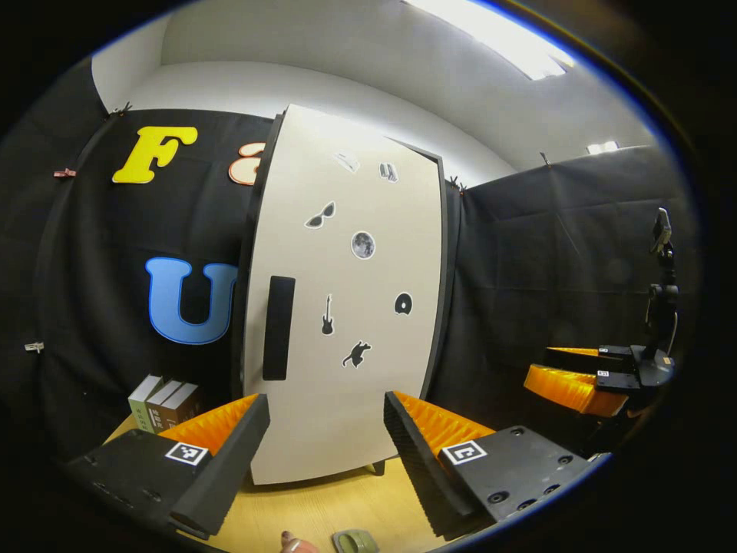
The surface at <257, 110> or the surface at <212, 257>, farther from camera?
=> The surface at <257, 110> is further.
What's the z-distance of the surface at <154, 350> from the camera in m?
=> Around 0.539 meters.
Give me the range from the camera to the surface at <177, 288>. Report lengths in m.
=> It's roughly 0.611 meters from the lens.
